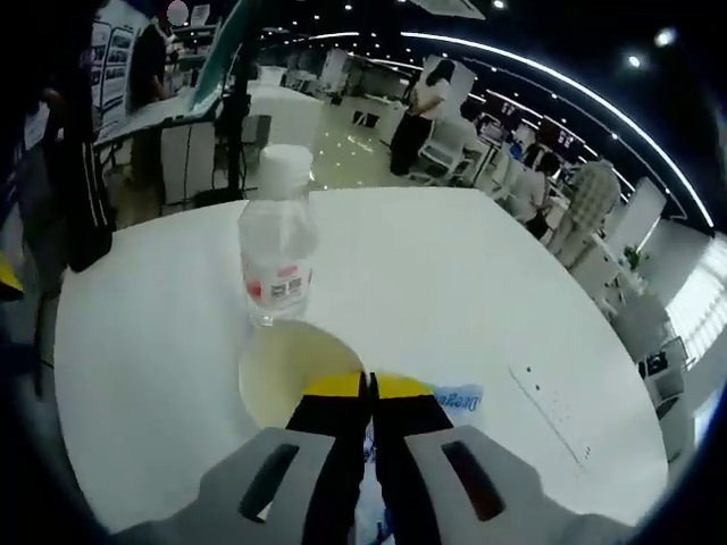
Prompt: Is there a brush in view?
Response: nope

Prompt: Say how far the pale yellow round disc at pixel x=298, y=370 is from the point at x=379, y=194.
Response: They're about 0.46 m apart.

